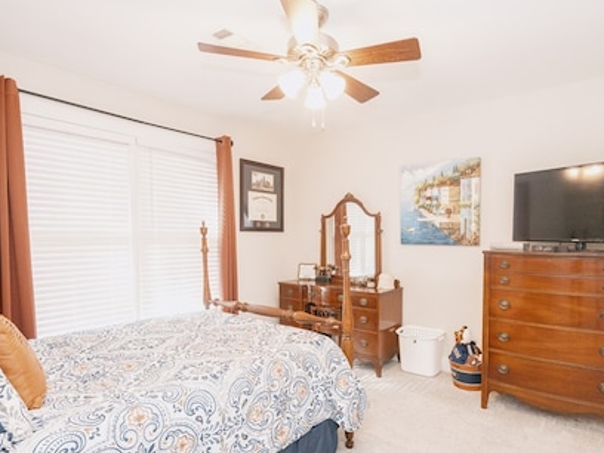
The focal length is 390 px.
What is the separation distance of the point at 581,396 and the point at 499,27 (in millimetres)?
2367

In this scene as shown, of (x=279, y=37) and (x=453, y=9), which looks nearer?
(x=453, y=9)

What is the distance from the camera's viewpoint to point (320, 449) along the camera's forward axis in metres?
2.12

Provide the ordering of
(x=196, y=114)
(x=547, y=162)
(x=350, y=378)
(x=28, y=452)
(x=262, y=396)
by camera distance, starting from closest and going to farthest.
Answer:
(x=28, y=452), (x=262, y=396), (x=350, y=378), (x=547, y=162), (x=196, y=114)

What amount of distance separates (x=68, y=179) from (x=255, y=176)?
1.73 m

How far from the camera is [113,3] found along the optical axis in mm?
2221

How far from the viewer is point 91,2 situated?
7.30 feet

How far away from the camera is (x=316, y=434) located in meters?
2.10

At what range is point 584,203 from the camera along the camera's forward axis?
2.43 m

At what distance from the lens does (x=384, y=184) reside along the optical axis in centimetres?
403

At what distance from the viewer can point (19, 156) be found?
2.79 m

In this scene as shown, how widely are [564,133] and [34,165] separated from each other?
394 centimetres

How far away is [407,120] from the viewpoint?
384 cm

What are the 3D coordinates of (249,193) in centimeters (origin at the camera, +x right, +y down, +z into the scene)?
(-52, -34, 431)

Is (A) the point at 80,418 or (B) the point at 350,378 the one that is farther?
(B) the point at 350,378

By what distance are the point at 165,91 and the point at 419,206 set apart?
2458 millimetres

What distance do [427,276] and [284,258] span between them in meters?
1.74

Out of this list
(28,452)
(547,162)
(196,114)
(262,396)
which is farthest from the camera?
(196,114)

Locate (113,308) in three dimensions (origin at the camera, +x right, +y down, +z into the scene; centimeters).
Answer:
(-148, 67, 332)

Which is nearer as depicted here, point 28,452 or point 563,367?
point 28,452

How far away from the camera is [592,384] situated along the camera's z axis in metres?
2.23

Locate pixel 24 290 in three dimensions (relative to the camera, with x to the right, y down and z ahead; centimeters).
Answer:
(-175, 43, 275)

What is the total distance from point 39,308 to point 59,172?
0.97 meters
